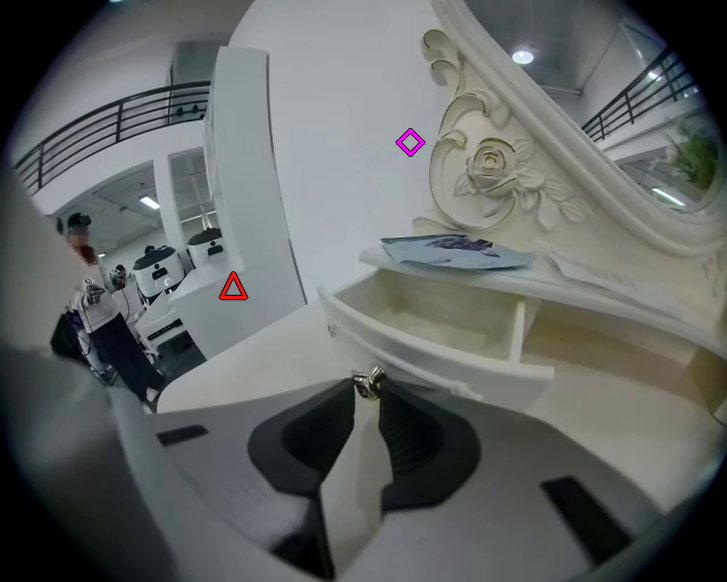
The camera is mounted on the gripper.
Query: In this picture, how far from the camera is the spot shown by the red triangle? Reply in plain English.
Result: In this image, the depth of the spot shown by the red triangle is roughly 650 millimeters.
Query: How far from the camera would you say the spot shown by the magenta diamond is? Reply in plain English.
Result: The picture puts the spot shown by the magenta diamond at a depth of 253 millimeters.
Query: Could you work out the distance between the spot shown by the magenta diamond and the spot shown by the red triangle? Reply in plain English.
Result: A string stretched from the spot shown by the magenta diamond to the spot shown by the red triangle would measure 815 millimeters.
